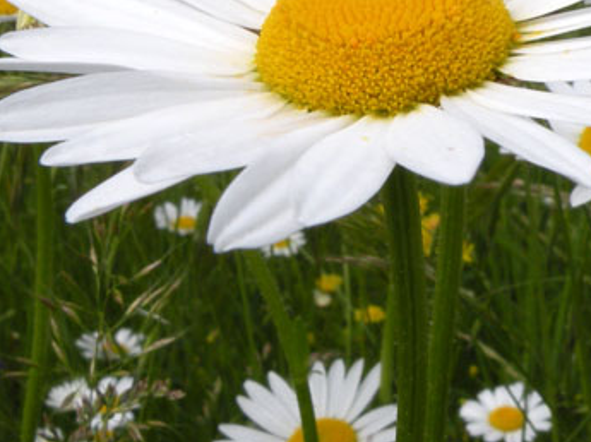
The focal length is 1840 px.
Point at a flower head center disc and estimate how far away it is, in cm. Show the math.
Pixel: (382, 33)
Endpoints: (256, 50), (509, 16)
Size in pixels = √((509 - 256)² + (50 - 16)²) = 255 px
Actual size ≈ 1.7 cm
Depth = focal length × actual size / size in pixels = 1840 × 1.7 / 255 = 12.3 cm
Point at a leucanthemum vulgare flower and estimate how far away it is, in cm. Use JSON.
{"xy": [345, 38], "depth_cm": 12.4}
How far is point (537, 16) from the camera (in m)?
0.13
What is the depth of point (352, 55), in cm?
12.4
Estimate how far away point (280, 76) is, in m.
0.13
